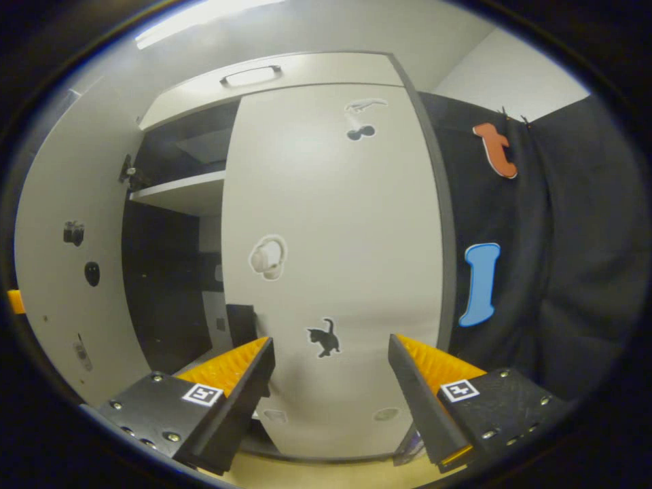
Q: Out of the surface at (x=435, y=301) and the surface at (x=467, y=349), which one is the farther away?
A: the surface at (x=467, y=349)
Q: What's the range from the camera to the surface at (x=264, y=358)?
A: approximately 12.1 centimeters
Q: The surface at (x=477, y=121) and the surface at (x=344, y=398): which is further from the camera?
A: the surface at (x=477, y=121)
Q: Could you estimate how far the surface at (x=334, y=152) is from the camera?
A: approximately 23.9 centimeters
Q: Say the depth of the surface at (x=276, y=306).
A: approximately 23.4 centimeters
